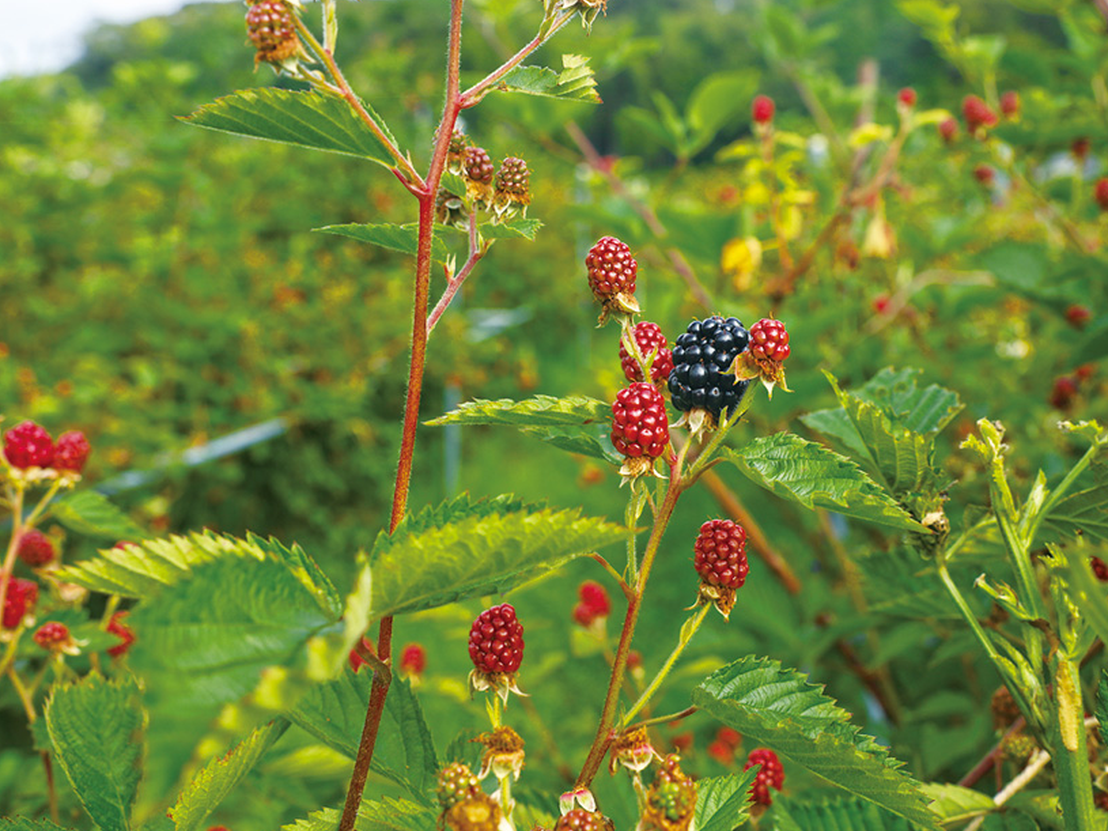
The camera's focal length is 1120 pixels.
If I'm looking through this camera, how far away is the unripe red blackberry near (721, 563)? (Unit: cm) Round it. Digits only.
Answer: 26
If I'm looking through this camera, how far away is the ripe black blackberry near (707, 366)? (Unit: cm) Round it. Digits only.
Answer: 27
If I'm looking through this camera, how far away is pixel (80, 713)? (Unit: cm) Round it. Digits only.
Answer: 31
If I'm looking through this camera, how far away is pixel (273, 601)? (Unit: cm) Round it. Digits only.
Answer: 21
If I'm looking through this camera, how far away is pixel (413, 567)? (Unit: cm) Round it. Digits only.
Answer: 21
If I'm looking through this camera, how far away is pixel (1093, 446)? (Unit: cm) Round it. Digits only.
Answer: 27
